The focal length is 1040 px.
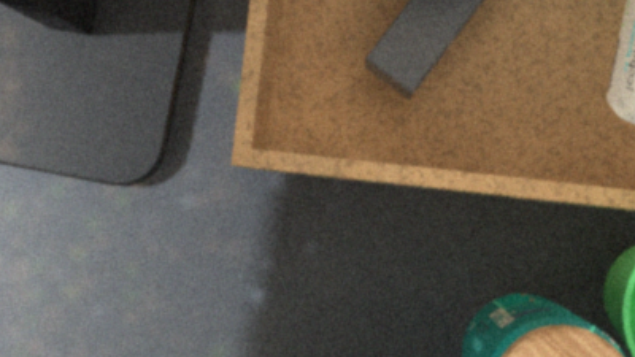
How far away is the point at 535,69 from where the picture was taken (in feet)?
1.94

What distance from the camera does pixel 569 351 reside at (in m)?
0.46

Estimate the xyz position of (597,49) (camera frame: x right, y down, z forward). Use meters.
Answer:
(0.160, -0.073, 0.590)

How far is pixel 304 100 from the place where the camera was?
598mm

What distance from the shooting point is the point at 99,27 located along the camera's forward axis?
59.8cm

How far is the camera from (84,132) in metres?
0.60

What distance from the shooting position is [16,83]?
59.9 centimetres

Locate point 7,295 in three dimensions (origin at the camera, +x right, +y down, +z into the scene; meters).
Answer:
(-0.181, 0.068, 0.608)

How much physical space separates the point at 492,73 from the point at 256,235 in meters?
0.17

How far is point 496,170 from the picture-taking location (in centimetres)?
59.2

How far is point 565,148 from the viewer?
0.59 m

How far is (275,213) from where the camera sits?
601 mm

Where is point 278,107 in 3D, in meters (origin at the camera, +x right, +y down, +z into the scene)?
(-0.023, -0.041, 0.599)
